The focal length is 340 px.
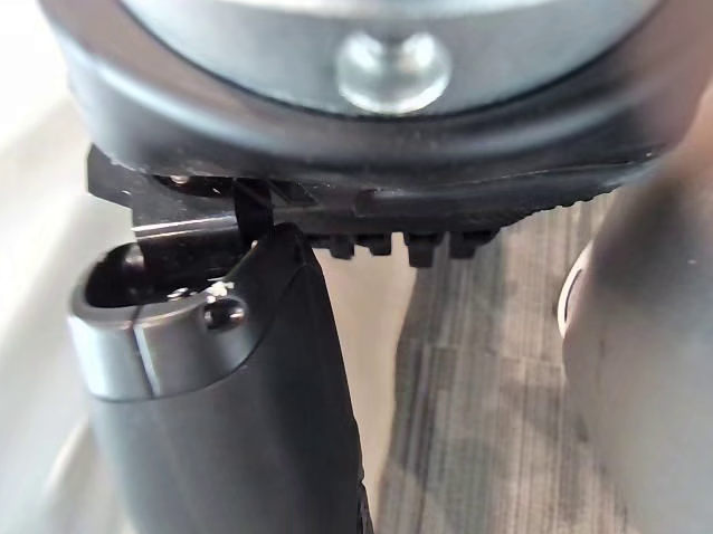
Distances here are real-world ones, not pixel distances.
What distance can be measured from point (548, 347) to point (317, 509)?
0.57m

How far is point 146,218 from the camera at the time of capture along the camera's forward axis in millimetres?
64

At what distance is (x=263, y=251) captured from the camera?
6.0cm

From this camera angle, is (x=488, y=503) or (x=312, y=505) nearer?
(x=312, y=505)

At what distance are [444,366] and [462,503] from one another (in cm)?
21.8

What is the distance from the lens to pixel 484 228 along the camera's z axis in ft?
0.29

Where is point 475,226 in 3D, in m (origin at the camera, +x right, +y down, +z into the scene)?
(0.030, -0.010, 0.085)

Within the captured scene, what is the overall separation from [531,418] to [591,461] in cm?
9.5

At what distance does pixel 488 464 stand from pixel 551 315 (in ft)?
0.86

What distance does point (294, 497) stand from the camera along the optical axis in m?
0.06

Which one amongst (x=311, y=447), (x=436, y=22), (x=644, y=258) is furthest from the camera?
(x=644, y=258)

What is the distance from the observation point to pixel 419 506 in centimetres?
57.2

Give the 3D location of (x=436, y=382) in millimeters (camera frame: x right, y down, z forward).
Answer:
(142, 205, 593)

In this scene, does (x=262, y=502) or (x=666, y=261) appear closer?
(x=262, y=502)

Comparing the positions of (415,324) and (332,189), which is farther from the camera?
(415,324)

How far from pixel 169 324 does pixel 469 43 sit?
0.176 ft

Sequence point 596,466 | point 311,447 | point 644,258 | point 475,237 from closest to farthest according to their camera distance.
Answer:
point 311,447 → point 475,237 → point 644,258 → point 596,466

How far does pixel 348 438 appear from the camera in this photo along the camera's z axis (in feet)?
0.25

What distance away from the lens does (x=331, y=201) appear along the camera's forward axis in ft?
0.25

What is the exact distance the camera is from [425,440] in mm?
585

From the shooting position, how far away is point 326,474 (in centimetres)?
6.7

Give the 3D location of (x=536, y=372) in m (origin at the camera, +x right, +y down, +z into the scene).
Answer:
(0.290, 0.170, 0.534)

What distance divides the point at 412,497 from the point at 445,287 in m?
0.37
